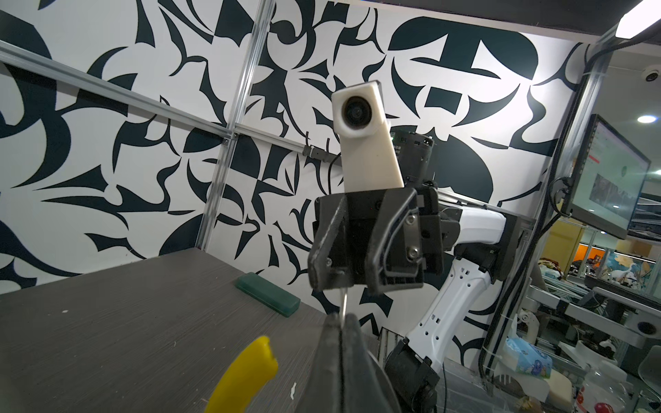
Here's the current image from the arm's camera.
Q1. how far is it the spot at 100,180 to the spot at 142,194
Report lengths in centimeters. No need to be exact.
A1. That's roughly 10 cm.

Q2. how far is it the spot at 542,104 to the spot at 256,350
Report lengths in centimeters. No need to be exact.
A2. That's roughly 88 cm.

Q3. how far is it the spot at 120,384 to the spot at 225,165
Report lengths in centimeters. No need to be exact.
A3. That's roughly 66 cm.

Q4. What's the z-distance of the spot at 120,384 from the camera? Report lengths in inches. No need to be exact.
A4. It's roughly 14 in from the lens.

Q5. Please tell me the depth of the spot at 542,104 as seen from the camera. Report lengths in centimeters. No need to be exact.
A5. It's 65 cm away.

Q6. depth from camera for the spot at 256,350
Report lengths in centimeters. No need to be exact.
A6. That's 11 cm.

